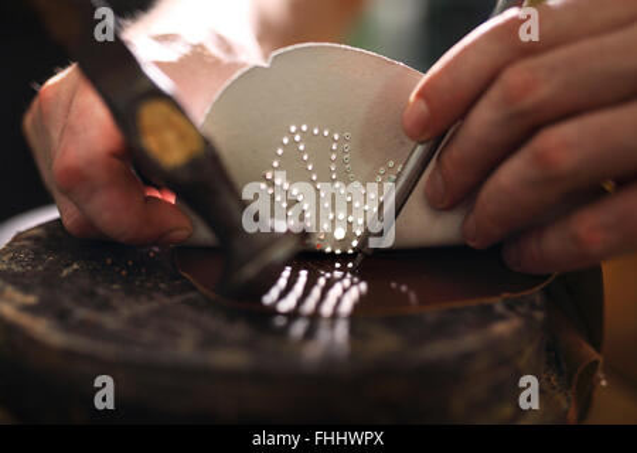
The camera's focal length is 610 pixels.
the white leather piece, width
110 millimeters.
From this vantage point, how far off is the white leather piece?
253 millimeters.
